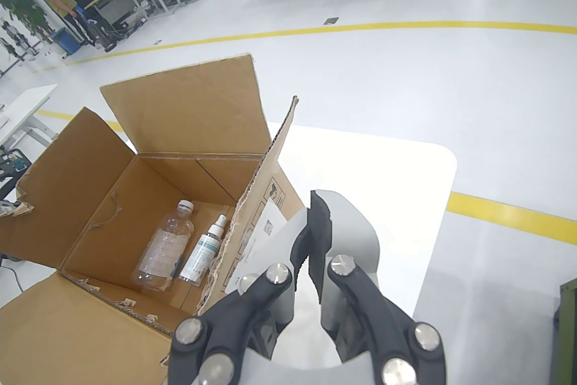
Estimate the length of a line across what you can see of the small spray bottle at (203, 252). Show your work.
Actual size ≈ 13.9 cm
Opposite edges: (188, 282), (224, 214)
Size in the image = √((224 - 188)² + (282 - 214)²) = 77 px
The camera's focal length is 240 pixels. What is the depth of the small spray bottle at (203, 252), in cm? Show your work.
Distance from the camera = focal length · actual size / size in the image = 240 · 13.9 / 77 = 43.3 cm
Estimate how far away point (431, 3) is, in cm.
189.7
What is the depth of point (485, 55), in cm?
142.2
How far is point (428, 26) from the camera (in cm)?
173.1
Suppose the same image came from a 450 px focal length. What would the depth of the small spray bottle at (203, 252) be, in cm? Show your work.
Distance from the camera = focal length · actual size / size in the image = 450 · 13.9 / 77 = 81.2 cm
